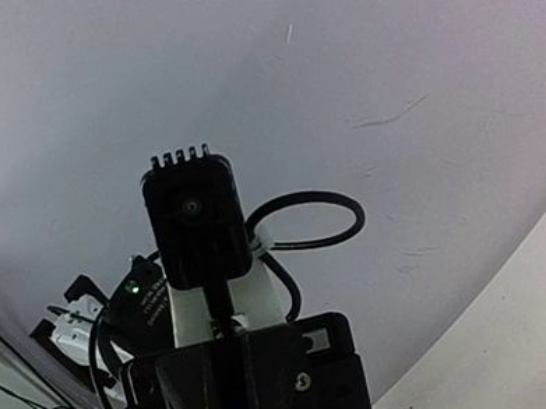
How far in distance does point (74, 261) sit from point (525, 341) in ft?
2.102

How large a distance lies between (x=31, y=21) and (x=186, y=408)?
0.684 meters

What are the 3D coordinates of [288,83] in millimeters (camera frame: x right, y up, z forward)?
(22, 166, 647)

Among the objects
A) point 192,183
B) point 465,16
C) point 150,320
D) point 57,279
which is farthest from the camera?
point 57,279

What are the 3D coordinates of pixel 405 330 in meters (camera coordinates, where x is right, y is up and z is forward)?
(0.206, -0.191, 0.705)

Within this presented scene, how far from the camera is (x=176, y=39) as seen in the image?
2.086 feet

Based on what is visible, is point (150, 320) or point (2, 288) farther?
point (2, 288)

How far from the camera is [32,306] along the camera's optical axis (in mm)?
707

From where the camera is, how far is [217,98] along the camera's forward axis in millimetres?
650

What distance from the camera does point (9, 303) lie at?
707mm

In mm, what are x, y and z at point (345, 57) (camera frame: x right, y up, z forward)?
(102, 202, 641)

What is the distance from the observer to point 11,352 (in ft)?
2.369

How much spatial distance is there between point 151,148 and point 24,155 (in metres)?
0.206

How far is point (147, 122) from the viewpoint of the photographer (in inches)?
25.81

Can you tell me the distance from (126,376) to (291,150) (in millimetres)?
507

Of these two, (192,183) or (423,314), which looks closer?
(192,183)

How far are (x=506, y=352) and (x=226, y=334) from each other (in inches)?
18.19

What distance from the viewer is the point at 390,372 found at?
2.349 feet

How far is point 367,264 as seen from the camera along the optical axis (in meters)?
0.689

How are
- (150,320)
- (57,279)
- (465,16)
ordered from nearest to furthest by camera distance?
1. (150,320)
2. (465,16)
3. (57,279)

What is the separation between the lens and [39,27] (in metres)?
0.629

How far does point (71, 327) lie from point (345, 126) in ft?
1.433

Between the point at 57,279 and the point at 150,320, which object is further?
the point at 57,279
